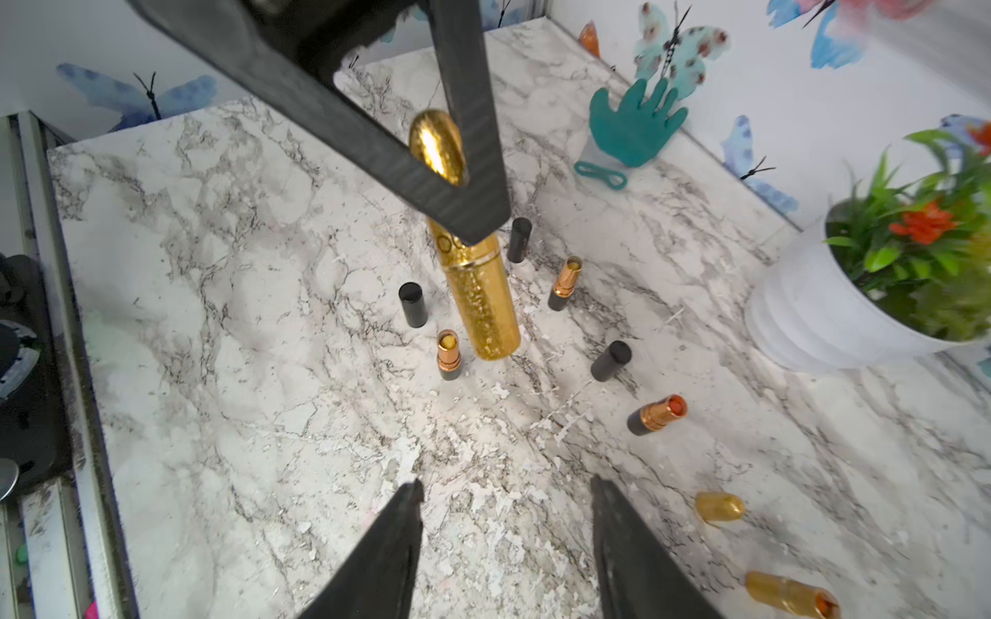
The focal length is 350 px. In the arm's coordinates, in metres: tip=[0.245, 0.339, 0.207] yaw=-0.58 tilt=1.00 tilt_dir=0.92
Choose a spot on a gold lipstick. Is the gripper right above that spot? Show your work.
Gold lipstick: at (431, 123)
Spot straight below the gripper: (469, 519)
Error right in the image ≈ -0.024 m
Error up in the image ≈ 0.071 m
Image right, in the arm's axes = (cos(yaw), sin(yaw)) = (cos(-0.58), sin(-0.58)) = (0.836, -0.548)
Image up, in the arm's axes = (-sin(yaw), cos(yaw)) = (0.548, 0.836)
Move = error right * image right + error up * image up = -0.024 * (0.836, -0.548) + 0.071 * (0.548, 0.836) = (0.019, 0.073) m
Target = tip + move = (0.245, 0.339) + (0.019, 0.073) = (0.264, 0.412) m
Distance to move = sqrt(0.019^2 + 0.073^2) = 0.075 m
Lined up (within 0.02 m)? 0.075 >= 0.02, so no
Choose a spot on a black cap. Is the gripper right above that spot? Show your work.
Black cap: at (411, 293)
Spot straight below the gripper: (469, 519)
Error right in the image ≈ -0.060 m
Error up in the image ≈ 0.153 m
Image right, in the arm's axes = (cos(yaw), sin(yaw)) = (cos(-0.58), sin(-0.58)) = (0.836, -0.548)
Image up, in the arm's axes = (-sin(yaw), cos(yaw)) = (0.548, 0.836)
Move = error right * image right + error up * image up = -0.060 * (0.836, -0.548) + 0.153 * (0.548, 0.836) = (0.034, 0.161) m
Target = tip + move = (0.245, 0.339) + (0.034, 0.161) = (0.279, 0.500) m
Distance to move = sqrt(0.034^2 + 0.161^2) = 0.165 m
Lined up (within 0.02 m)? 0.165 >= 0.02, so no
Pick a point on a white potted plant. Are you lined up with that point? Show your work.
White potted plant: at (824, 312)
Spot straight below the gripper: (469, 519)
Error right in the image ≈ 0.270 m
Error up in the image ≈ 0.135 m
Image right, in the arm's axes = (cos(yaw), sin(yaw)) = (cos(-0.58), sin(-0.58)) = (0.836, -0.548)
Image up, in the arm's axes = (-sin(yaw), cos(yaw)) = (0.548, 0.836)
Move = error right * image right + error up * image up = 0.270 * (0.836, -0.548) + 0.135 * (0.548, 0.836) = (0.300, -0.035) m
Target = tip + move = (0.245, 0.339) + (0.300, -0.035) = (0.545, 0.304) m
Distance to move = sqrt(0.300^2 + (-0.035)^2) = 0.302 m
Lined up (within 0.02 m)? 0.302 >= 0.02, so no
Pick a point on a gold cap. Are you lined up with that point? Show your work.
Gold cap: at (717, 506)
Spot straight below the gripper: (469, 519)
Error right in the image ≈ 0.186 m
Error up in the image ≈ 0.010 m
Image right, in the arm's axes = (cos(yaw), sin(yaw)) = (cos(-0.58), sin(-0.58)) = (0.836, -0.548)
Image up, in the arm's axes = (-sin(yaw), cos(yaw)) = (0.548, 0.836)
Move = error right * image right + error up * image up = 0.186 * (0.836, -0.548) + 0.010 * (0.548, 0.836) = (0.161, -0.094) m
Target = tip + move = (0.245, 0.339) + (0.161, -0.094) = (0.406, 0.245) m
Distance to move = sqrt(0.161^2 + (-0.094)^2) = 0.186 m
Lined up (within 0.02 m)? 0.186 >= 0.02, so no
